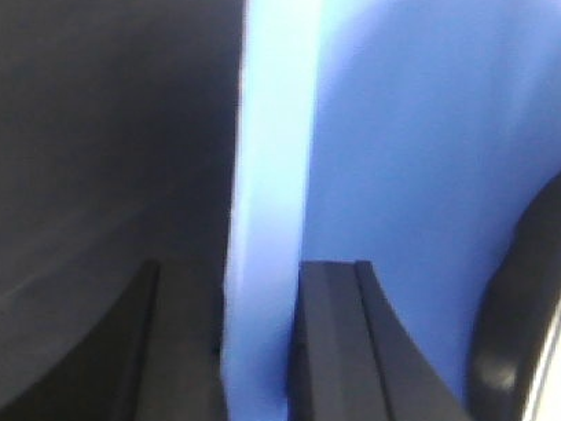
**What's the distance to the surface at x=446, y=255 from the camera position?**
roughly 201 millimetres

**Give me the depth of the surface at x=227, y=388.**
roughly 102 millimetres

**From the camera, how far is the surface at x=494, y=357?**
roughly 170 millimetres

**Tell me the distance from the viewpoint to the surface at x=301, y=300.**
roughly 101 millimetres

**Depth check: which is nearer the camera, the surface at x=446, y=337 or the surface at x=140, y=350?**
the surface at x=140, y=350

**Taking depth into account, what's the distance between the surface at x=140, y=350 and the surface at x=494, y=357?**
roughly 108 millimetres

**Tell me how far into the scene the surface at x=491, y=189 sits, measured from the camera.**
roughly 203 millimetres

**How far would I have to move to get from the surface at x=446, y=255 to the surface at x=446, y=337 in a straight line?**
roughly 23 millimetres

